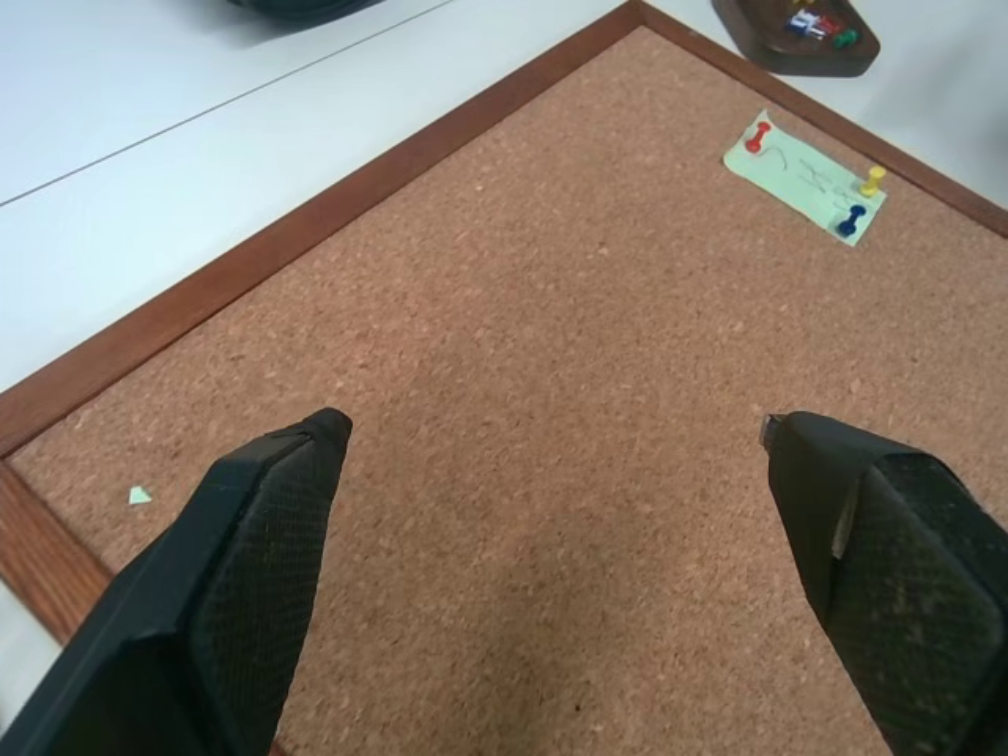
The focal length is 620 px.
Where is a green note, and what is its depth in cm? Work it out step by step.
Pixel: (785, 169)
Endpoints: (741, 136), (870, 224)
Apparent span = √((870 - 741)² + (224 - 136)²) = 156 px
Physical span ≈ 7.4 cm
Distance = focal length · physical span / apparent span = 620 · 7.4 / 156 = 29.4 cm
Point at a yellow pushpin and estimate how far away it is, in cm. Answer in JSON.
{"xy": [876, 174], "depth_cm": 28.7}
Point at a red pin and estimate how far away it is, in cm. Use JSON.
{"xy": [753, 145], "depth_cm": 29.9}
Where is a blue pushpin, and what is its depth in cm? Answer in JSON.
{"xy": [844, 229], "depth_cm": 27.6}
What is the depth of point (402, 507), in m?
0.185
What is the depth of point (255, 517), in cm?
6.9
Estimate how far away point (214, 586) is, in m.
0.060
